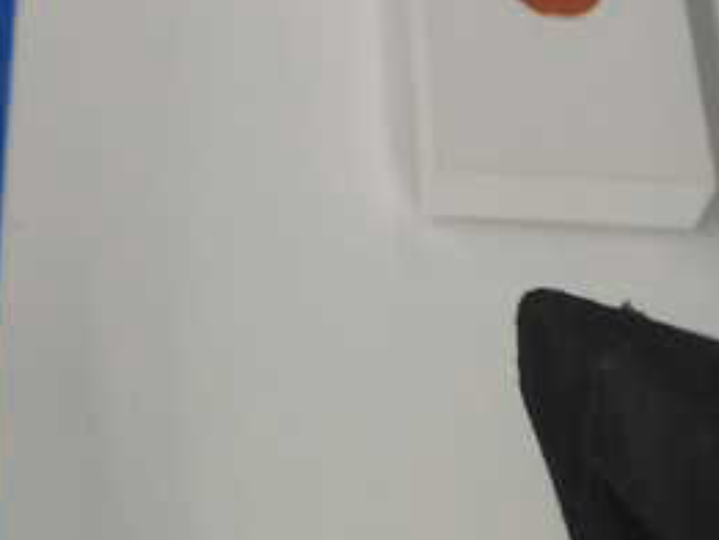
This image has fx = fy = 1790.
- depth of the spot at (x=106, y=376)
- About 33.2 cm.
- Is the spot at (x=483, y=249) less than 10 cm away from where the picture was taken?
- No.
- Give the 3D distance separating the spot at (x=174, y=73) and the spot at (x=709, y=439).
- About 27.9 cm.
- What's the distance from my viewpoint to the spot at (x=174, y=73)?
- About 37.3 cm.
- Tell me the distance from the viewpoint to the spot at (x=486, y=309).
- About 34.6 cm.
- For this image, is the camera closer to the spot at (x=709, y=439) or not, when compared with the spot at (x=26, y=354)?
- Yes.
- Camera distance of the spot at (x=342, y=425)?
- About 33.0 cm.
